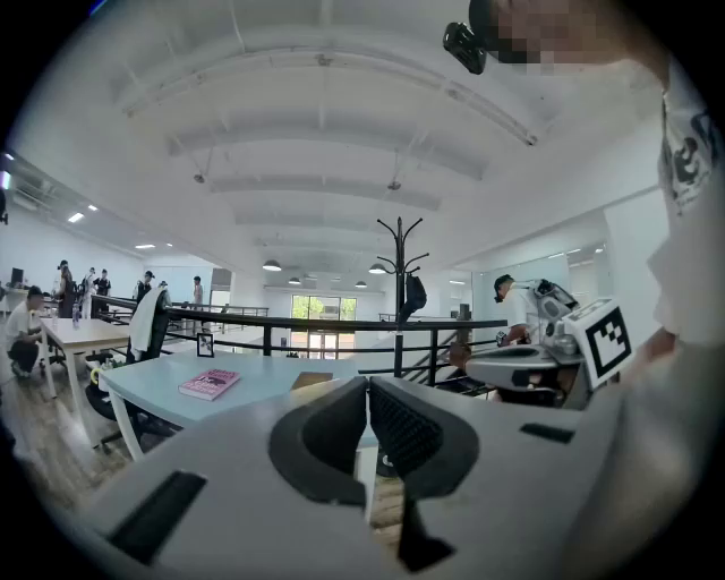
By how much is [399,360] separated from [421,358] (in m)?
2.29

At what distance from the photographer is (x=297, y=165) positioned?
111.00 inches

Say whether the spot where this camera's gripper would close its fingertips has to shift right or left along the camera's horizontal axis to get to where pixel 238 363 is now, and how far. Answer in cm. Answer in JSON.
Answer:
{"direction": "left", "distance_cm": 77.0}

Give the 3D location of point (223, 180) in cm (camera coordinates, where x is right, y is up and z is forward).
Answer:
(-327.6, 255.6, 286.2)

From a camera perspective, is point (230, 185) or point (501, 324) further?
point (230, 185)

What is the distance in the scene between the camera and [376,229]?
4.98m

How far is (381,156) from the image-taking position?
8.471ft

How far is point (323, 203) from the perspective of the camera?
402.6 cm

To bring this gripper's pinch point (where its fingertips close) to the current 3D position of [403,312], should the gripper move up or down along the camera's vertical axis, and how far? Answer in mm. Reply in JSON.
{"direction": "down", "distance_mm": 74}

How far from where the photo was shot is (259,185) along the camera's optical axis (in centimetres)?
321.0

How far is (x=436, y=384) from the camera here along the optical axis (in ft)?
4.64

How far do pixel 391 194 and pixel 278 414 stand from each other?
169.06 inches

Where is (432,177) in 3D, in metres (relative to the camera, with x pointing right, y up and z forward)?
(1.357, 2.280, 2.922)

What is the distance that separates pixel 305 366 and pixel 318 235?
5037mm

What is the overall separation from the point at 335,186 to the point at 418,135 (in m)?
2.09

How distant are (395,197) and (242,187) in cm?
368.4

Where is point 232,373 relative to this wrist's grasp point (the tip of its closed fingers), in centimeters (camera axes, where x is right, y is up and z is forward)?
(-61.6, -33.0, 51.3)

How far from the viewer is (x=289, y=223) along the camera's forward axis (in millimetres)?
4594

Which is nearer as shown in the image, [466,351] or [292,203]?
[466,351]

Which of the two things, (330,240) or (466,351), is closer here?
(466,351)

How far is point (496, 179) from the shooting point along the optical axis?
7.455 ft

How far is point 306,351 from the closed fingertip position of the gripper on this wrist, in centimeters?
132.6

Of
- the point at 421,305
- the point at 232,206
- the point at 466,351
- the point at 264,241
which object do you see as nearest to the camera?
the point at 421,305

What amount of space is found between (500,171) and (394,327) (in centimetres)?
330.3

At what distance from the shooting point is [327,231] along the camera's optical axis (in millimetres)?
5164

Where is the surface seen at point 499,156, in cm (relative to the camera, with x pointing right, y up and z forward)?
(235.0, 234.2, 204.1)

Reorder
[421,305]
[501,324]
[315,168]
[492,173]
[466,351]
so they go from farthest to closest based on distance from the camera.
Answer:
1. [315,168]
2. [492,173]
3. [501,324]
4. [466,351]
5. [421,305]
